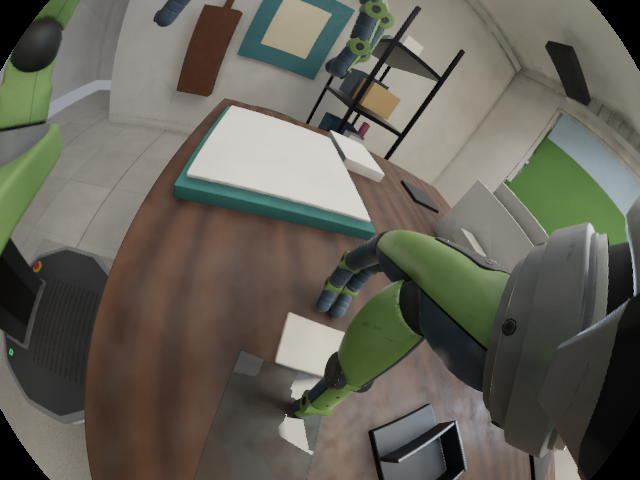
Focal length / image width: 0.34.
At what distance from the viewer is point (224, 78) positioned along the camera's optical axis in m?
1.375

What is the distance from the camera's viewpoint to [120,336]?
0.337 feet

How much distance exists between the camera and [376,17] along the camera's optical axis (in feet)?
0.279

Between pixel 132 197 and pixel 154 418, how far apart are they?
1.432 meters

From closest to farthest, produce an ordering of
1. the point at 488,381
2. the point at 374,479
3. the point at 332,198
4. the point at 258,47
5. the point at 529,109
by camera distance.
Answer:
1. the point at 488,381
2. the point at 374,479
3. the point at 332,198
4. the point at 258,47
5. the point at 529,109

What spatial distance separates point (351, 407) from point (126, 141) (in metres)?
2.231

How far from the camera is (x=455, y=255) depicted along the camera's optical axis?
0.068m

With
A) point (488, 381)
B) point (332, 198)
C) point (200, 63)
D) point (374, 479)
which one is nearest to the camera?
point (488, 381)

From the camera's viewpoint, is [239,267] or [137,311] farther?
[239,267]

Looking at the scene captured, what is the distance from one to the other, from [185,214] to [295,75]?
189.1 centimetres

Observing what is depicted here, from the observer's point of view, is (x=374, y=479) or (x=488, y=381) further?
(x=374, y=479)

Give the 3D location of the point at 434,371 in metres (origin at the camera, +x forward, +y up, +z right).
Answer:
(0.216, -0.167, 0.146)

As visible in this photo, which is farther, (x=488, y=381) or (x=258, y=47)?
(x=258, y=47)

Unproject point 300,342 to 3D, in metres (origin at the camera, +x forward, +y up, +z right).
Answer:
(0.174, -0.089, -0.017)

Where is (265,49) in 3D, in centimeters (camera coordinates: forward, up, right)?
(123.6, 152.6, -43.7)

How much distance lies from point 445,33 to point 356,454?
269.8 cm

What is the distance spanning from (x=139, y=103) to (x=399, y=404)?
8.346 ft

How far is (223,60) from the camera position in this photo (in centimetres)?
124.8

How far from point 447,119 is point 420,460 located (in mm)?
2799

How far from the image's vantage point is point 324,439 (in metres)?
0.123

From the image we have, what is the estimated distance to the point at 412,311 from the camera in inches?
2.77

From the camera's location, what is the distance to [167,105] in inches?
54.61

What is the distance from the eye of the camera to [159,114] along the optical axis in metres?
1.420
